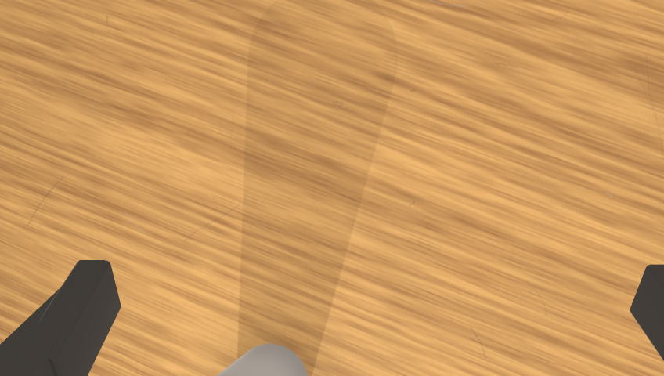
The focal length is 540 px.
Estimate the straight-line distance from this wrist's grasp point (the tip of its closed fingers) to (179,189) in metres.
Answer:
0.251

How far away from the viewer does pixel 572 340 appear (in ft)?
0.998

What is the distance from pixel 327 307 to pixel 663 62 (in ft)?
0.758

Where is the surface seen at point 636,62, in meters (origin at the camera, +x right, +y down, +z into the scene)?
(0.163, -0.067, 0.288)

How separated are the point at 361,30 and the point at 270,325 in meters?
0.187

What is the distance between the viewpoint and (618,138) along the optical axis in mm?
292

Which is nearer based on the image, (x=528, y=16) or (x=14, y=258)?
(x=528, y=16)

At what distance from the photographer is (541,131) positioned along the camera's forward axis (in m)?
0.298

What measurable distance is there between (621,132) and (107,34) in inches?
12.20

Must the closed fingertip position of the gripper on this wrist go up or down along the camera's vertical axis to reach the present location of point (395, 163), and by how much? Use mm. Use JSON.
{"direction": "up", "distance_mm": 35}

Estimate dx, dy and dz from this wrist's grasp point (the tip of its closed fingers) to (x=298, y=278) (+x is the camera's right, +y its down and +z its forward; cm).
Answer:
(-3.0, 3.5, 21.8)

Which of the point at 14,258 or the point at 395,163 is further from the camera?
the point at 14,258

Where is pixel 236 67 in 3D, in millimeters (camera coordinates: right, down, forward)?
(-58, -73, 326)

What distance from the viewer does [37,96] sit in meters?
0.350

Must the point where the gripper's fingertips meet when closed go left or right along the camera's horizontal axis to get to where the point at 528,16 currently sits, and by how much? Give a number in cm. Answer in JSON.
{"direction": "right", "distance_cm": 9.9}

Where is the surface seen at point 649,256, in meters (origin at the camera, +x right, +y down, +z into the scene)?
(0.174, 0.038, 0.294)

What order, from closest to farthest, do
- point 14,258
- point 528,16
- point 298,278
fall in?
point 528,16
point 298,278
point 14,258

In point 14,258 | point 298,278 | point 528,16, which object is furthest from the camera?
point 14,258

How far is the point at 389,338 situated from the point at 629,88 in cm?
19.4

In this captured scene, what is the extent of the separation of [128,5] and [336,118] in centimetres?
14.9

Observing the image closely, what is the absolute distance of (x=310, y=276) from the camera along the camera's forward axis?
1.076 feet

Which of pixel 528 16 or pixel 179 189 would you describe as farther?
pixel 179 189

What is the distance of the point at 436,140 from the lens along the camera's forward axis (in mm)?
309

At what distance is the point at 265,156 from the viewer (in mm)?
327

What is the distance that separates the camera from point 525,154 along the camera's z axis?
0.987ft

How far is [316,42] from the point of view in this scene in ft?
1.037

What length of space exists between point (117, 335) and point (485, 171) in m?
0.257
